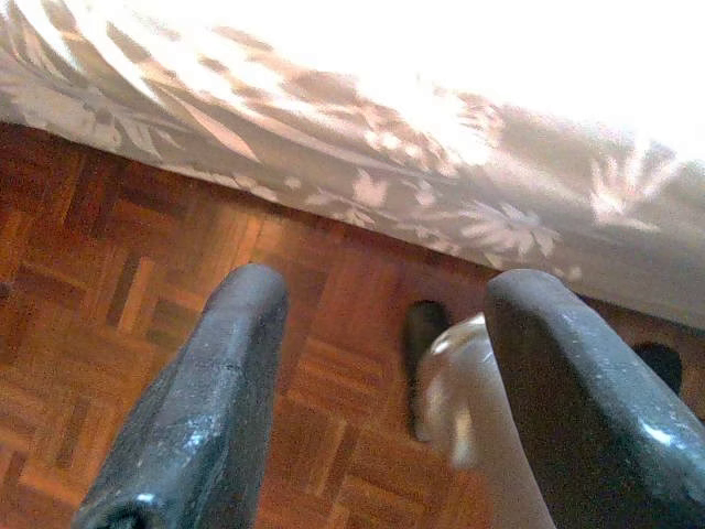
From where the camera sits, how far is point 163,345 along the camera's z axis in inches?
28.76

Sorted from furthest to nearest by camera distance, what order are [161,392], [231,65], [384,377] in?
1. [384,377]
2. [231,65]
3. [161,392]

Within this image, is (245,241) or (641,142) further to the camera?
(245,241)

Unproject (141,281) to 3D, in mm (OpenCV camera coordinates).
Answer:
(-352, 29, 740)

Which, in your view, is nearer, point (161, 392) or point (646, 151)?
point (161, 392)

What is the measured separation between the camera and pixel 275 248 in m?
0.705

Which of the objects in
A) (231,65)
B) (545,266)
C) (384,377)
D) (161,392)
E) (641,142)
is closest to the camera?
(161,392)

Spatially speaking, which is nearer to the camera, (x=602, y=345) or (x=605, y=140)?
(x=602, y=345)

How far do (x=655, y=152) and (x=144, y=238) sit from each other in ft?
2.360

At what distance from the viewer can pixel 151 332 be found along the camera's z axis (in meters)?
0.735

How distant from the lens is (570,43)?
9.42 inches

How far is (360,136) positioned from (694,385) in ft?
2.076

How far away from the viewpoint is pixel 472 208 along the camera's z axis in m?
0.295

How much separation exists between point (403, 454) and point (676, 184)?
1.840 ft

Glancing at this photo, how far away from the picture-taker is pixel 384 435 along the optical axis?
682mm

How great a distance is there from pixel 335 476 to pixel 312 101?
1.965 feet

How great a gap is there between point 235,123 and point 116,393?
24.53 inches

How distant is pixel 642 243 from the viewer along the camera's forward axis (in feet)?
0.866

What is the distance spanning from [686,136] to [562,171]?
0.203 feet

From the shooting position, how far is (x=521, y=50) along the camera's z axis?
244 mm

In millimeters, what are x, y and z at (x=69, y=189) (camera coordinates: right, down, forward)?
(-492, -131, 771)

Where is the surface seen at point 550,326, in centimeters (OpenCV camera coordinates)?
(3.4, 1.1, 7.6)

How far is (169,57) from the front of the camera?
29.5 cm
